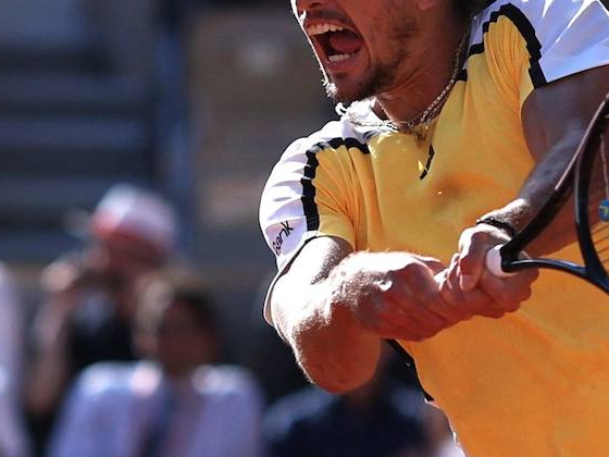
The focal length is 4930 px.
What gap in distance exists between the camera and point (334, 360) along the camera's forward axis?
684 cm

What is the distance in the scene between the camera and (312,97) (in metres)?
20.1

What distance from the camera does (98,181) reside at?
21.4m

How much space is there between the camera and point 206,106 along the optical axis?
20.1 meters

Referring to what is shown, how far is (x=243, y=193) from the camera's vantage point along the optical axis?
19.4m

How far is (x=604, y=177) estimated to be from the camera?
6857mm

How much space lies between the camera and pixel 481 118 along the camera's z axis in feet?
23.6

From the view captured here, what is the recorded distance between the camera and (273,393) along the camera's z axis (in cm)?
1746

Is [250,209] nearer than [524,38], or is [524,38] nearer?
[524,38]

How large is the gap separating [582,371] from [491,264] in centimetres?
78

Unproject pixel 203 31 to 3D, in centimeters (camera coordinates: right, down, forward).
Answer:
(-41, -81, 2014)

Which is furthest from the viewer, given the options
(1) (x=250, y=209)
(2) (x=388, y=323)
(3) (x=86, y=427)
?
(1) (x=250, y=209)

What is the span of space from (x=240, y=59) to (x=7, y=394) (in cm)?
373

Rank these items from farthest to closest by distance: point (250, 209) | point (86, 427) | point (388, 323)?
point (250, 209), point (86, 427), point (388, 323)

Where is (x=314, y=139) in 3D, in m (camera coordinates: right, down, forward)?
(0.02, -0.14, 7.57)

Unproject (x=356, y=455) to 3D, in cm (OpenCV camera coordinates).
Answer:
(17, 73, 1584)

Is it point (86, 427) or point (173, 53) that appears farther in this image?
point (173, 53)

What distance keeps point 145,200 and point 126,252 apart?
0.32m

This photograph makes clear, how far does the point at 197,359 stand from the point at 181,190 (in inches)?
154

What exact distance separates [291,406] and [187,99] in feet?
13.6

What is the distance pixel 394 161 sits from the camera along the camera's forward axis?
7.37 m

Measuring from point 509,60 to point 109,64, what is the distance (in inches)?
600

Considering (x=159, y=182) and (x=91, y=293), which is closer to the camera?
(x=91, y=293)
